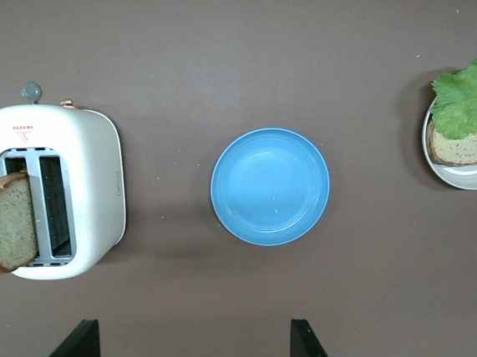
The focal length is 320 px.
Test item: indicate whether the toaster at (66,145) is located left or right of the gripper.
left
How far is the blue plate at (270,177) from the end effector fingertips?
0.415 m
how far is the bread slice at (1,212) off the gripper centerline, left or right?
left: 0.225 m
Along the line the hand is pointing, how far ahead of the fingertips does the toaster at (66,145) lie?
0.231 m
Find the depth of the bread slice at (1,212).
0.350 m
